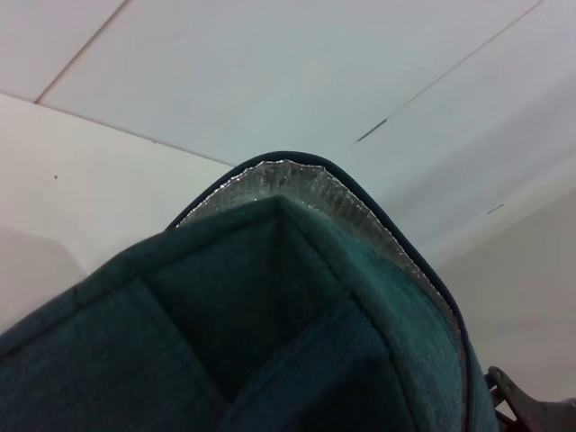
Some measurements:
Tell me how far into the scene pixel (451, 114) sits, measured from the camera. No need to be exact. 73 cm.
what depth is pixel (306, 136) at
No need to be exact. 61 cm.
Depth to pixel (359, 57), please. No need to be exact. 53 cm.
Work out how far pixel (193, 145) is from pixel (470, 282). No need to be exact. 126 cm.
What's the distance to pixel (193, 145) from the camera position? No need to be exact. 54 cm.
How far is pixel (470, 282) from where the picture was taken? No need to be exact. 160 cm.
What distance separates pixel (451, 114) from pixel (306, 136)? No need to be exact. 23 cm.
